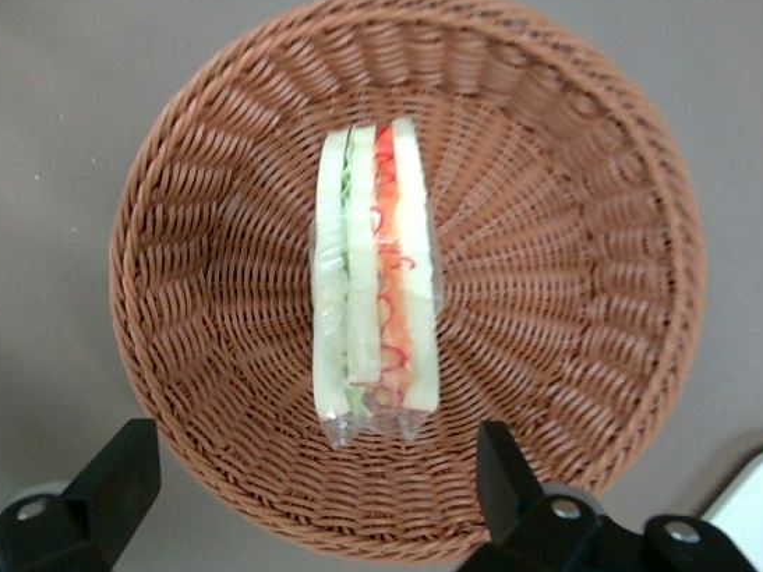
**How far in front of the tool tip does the basket at (561, 198) sit along the gripper's pointing direction, ignoring sideways offset? Answer in a sentence.**
The fingertips would draw level with the basket at (561, 198) after a forward move of 14 centimeters.

**What left-right shift would put the TCP in line with the basket at (561, 198)? Answer in a sentence.**
With respect to the gripper tips, the lateral displacement of the basket at (561, 198) is 12 centimeters right.

**Up or down in the image to point at the basket at (561, 198)? Answer in a sentence.**
In image space, the end effector points at the basket at (561, 198) after moving up.

